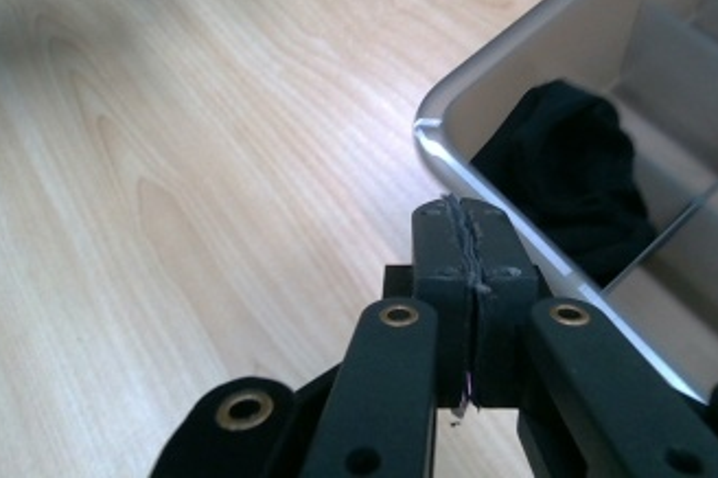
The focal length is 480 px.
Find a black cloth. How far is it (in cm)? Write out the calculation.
Pixel: (554, 158)
Opposite edges: (515, 110), (651, 238)
Size in the image = sqrt((651 - 515)^2 + (238 - 110)^2) = 187 px
Physical size ≈ 6.7 cm
Distance from the camera = focal length * physical size / size in the image = 480 * 6.7 / 187 = 17.2 cm
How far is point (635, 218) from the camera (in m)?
0.169
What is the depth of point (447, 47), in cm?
26.9
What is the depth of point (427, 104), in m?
0.157
